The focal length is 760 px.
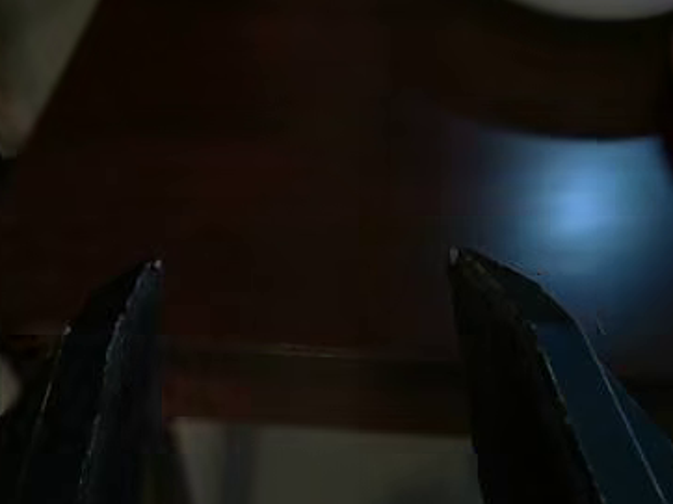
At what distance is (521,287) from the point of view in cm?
9.7

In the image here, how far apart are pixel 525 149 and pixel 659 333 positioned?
0.272 ft

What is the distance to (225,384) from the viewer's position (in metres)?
0.23

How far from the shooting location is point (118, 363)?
0.08 m

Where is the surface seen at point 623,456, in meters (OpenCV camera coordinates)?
(0.026, 0.018, 0.075)

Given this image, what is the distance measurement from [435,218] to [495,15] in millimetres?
136

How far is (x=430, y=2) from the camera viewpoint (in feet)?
1.17

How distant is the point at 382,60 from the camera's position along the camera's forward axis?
0.32 meters

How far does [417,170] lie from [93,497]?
0.22 metres

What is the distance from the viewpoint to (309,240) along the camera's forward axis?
0.25 meters

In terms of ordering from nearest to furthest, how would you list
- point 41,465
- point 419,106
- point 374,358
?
point 41,465 < point 374,358 < point 419,106

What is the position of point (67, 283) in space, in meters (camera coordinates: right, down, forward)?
(-0.085, 0.010, 0.234)

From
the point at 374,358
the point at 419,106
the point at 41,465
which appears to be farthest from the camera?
the point at 419,106

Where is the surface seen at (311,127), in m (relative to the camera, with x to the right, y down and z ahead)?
(-0.010, -0.049, 0.293)

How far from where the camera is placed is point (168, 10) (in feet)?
1.16

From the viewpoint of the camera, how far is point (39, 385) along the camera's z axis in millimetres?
79

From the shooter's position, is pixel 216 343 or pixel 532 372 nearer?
pixel 532 372

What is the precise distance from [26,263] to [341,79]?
14.8 cm

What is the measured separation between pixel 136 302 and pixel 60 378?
17 mm

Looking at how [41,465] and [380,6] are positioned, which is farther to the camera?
[380,6]

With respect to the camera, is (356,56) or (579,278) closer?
(579,278)

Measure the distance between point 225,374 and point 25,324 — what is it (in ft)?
0.20

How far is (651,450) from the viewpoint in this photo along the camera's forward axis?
0.08m
